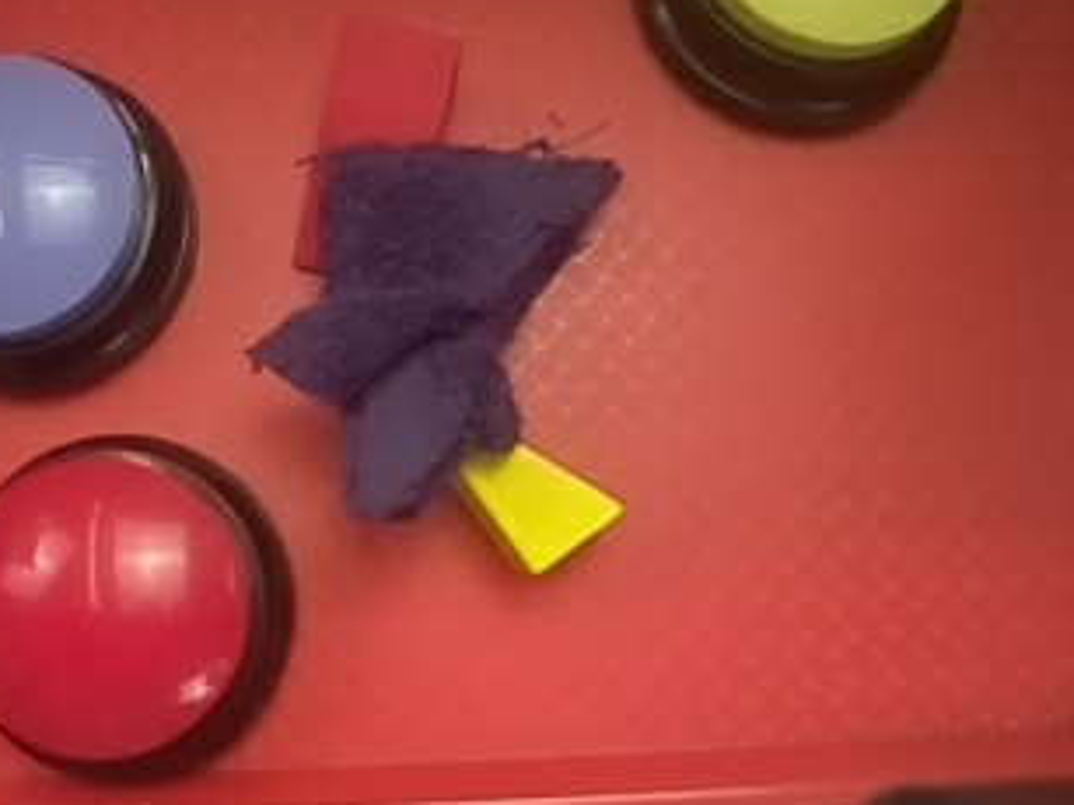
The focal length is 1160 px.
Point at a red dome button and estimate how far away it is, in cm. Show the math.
Position in the image: (103, 607)
Edge pixels: (118, 439), (118, 775)
Size in the image = 775 - 439 = 336 px
True size ≈ 8.1 cm
Depth = focal length · true size / size in the image = 1160 · 8.1 / 336 = 28.0 cm
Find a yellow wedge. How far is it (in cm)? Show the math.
Position in the image: (540, 512)
Edge pixels: (508, 457), (575, 546)
Size in the image = √((575 - 508)² + (546 - 457)²) = 111 px
True size ≈ 2.6 cm
Depth = focal length · true size / size in the image = 1160 · 2.6 / 111 = 27.2 cm
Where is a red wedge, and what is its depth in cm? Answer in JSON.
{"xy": [383, 89], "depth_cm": 28.7}
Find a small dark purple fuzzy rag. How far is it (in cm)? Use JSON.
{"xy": [432, 320], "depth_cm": 25.2}
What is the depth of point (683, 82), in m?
0.306
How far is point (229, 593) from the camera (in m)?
0.270
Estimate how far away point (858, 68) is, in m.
0.285
